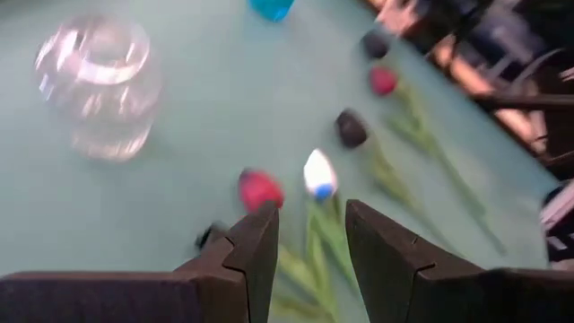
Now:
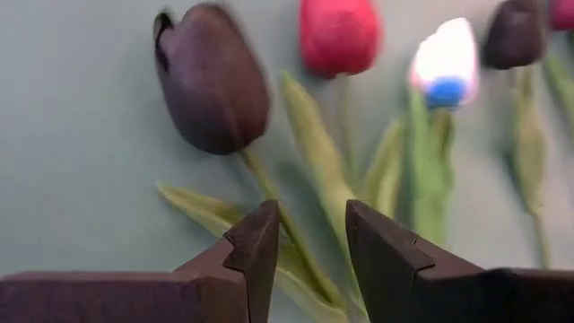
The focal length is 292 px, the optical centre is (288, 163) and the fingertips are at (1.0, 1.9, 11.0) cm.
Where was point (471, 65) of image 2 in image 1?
[329, 174]
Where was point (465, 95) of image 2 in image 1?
[333, 189]
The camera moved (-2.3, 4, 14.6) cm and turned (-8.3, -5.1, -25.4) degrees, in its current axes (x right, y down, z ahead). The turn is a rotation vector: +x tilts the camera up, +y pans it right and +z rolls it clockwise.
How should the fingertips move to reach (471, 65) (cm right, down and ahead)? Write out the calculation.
Match in image 1: (329, 174)
Lens distortion: small
Without the rotation = (329, 174) rotated by (8.3, 5.1, 25.4) degrees = (356, 155)
Parallax in x = 356 - 471 = -115 px
Pixels from centre = 356 - 288 = 68 px
Depth = (focal length * move right - pixels from centre * move ahead) / parallax = (292 * (-2.3) - 68 * 14.6) / (-115) = (-671.6 - 992.8) / (-115) = -1664.4 / (-115) = 14.5 cm
Right of the camera: about 9.2 cm
Down from the camera: about -5.0 cm
Offset = (right, down, depth) - fingertips = (9.2, -5.0, 14.5) - (1.0, 1.9, 11.0) = (8.2, -6.9, 3.5) cm
Between the fingers? no
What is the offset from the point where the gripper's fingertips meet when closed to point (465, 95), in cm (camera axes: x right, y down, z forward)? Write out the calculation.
Match in image 1: (333, 189)
Lens distortion: small
Without the rotation = (333, 189) rotated by (8.3, 5.1, 25.4) degrees = (352, 171)
Parallax in x = 352 - 465 = -113 px
Pixels from centre = 352 - 288 = 64 px
Depth = (focal length * move right - pixels from centre * move ahead) / parallax = (292 * (-2.3) - 64 * 14.6) / (-113) = (-671.6 - 934.4) / (-113) = -1606 / (-113) = 14.2 cm
Right of the camera = (x - centre x) * depth / focal length = (465 - 288) * 14.2 / 292 = 8.6 cm
Down from the camera = (y - centre y) * depth / focal length = (95 - 163) * 14.2 / 292 = -3.3 cm
Offset = (right, down, depth) - fingertips = (8.6, -3.3, 14.2) - (1.0, 1.9, 11.0) = (7.6, -5.2, 3.2) cm
Between the fingers? no
